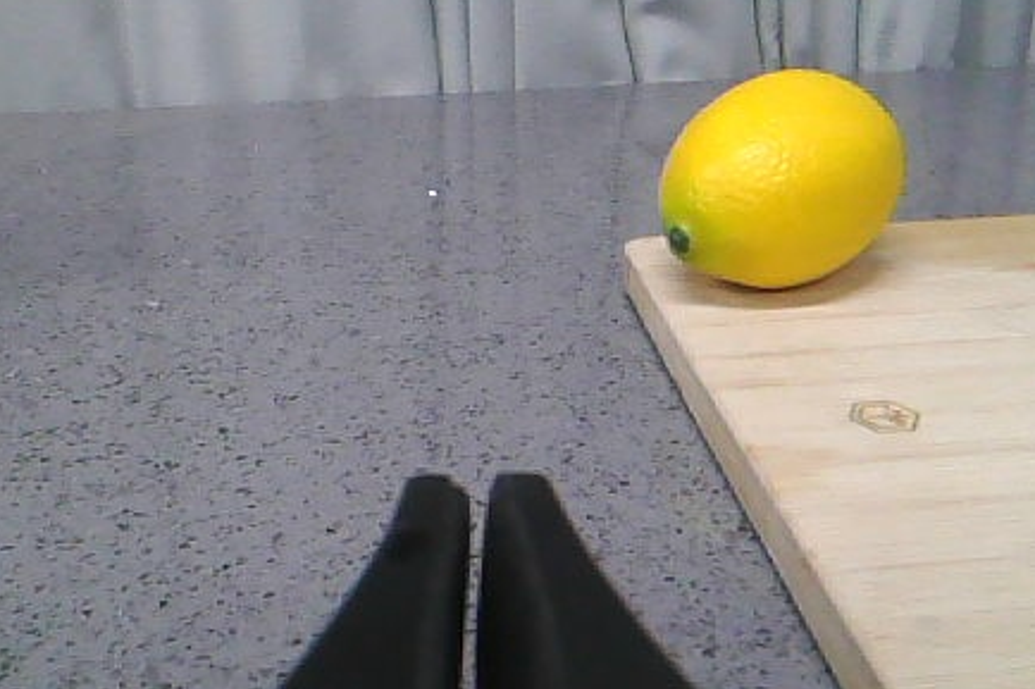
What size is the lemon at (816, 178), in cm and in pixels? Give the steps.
Physical span ≈ 7.5 cm
Edge pixels: (661, 178), (902, 178)
Span in the image = 902 - 661 = 241 px
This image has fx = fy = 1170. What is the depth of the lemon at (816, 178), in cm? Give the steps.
Distance from the camera = focal length × physical span / span in the image = 1170 × 7.5 / 241 = 36.4 cm
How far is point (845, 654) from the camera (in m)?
0.231
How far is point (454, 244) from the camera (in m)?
0.483
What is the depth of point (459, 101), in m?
0.711
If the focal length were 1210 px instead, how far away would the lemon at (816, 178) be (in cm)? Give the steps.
Distance from the camera = focal length × physical span / span in the image = 1210 × 7.5 / 241 = 37.7 cm
